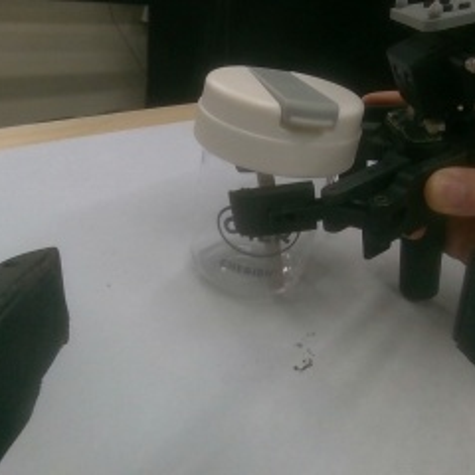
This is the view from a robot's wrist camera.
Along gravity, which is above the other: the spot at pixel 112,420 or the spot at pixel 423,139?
the spot at pixel 423,139

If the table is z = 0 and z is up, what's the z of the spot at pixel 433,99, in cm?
about 12.6 centimeters

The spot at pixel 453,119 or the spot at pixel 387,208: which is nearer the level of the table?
the spot at pixel 387,208

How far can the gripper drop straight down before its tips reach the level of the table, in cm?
about 9.9 centimeters

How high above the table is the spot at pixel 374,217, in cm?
about 8.2 centimeters

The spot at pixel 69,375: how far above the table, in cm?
about 0.0 centimeters

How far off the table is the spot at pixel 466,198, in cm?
about 9.8 centimeters

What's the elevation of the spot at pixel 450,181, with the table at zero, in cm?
about 10.2 centimeters

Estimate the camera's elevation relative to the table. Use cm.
about 16.5 centimeters

